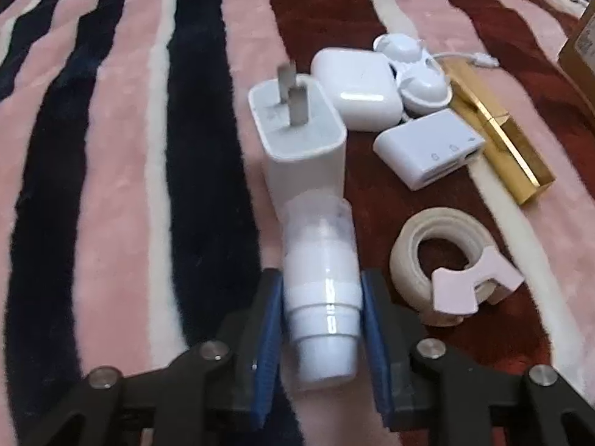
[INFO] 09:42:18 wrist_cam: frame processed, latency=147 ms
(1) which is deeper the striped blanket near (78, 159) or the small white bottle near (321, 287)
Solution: In this photo, of the striped blanket near (78, 159) and the small white bottle near (321, 287), the more distant one is the striped blanket.
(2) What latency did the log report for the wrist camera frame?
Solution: The log reported a latency of 147 ms.
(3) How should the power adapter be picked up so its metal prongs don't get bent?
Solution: Grip it by its plastic body and keep pressure off the prongs.
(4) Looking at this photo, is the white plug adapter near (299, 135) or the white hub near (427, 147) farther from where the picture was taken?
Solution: Of the white plug adapter near (299, 135) and the white hub near (427, 147), the one with the larger depth is the white hub.
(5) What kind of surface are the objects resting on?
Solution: A soft, striped blanket
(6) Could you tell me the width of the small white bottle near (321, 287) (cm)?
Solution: A grasp on the small white bottle near (321, 287) requires a jaw opening of about 2.3 cm.
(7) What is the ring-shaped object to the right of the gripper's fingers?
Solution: It is a roll of tape.
